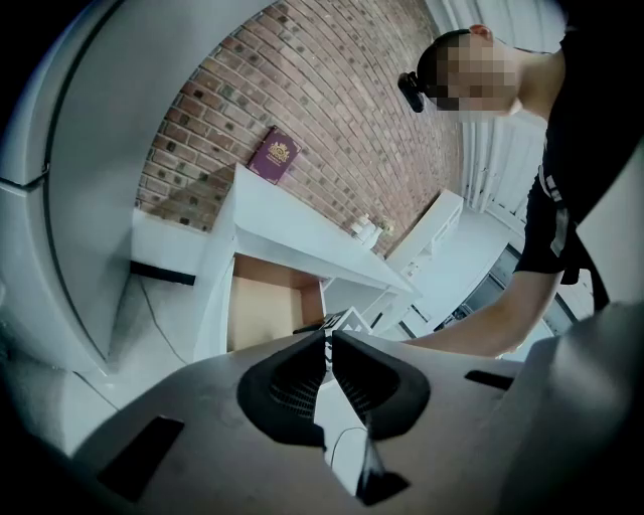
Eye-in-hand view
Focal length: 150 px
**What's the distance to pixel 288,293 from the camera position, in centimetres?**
Depth: 48.8cm.

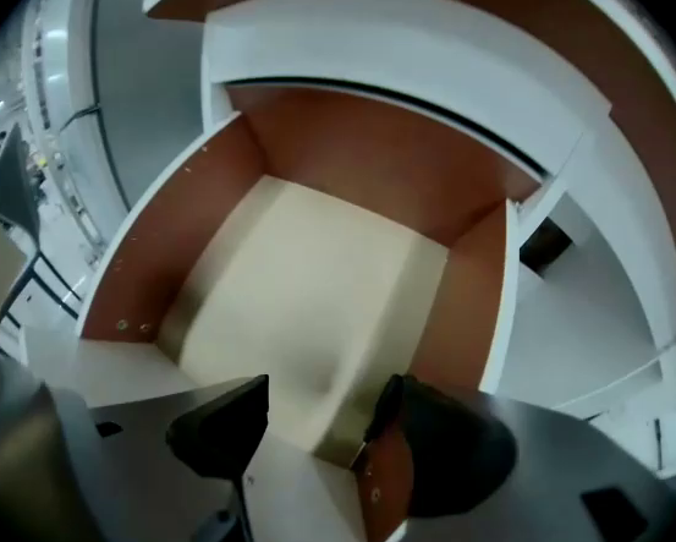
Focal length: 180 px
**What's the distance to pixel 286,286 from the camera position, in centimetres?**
Depth: 17.2cm.

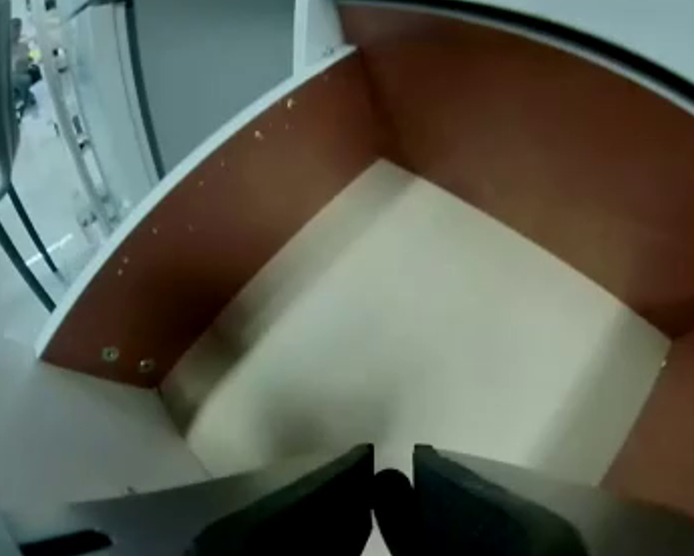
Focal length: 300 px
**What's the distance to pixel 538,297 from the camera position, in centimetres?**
Depth: 16.6cm.

